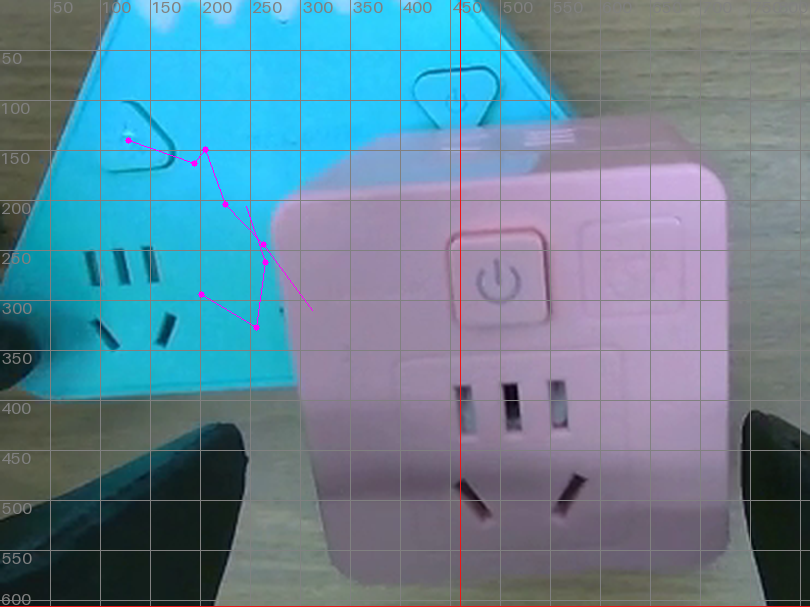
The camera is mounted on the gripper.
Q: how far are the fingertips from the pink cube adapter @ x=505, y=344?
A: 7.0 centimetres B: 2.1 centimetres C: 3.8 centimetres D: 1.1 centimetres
C: 3.8 centimetres
